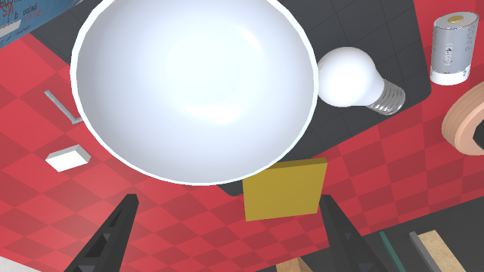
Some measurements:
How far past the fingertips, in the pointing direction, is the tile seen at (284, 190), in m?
0.126m.
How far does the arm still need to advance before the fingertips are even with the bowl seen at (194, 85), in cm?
12.4cm.
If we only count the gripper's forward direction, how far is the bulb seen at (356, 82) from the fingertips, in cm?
9.2cm.
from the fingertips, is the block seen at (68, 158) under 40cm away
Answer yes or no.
Yes.
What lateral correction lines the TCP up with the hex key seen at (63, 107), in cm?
Left by 14.4cm.
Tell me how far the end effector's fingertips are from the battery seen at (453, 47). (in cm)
20.5cm.
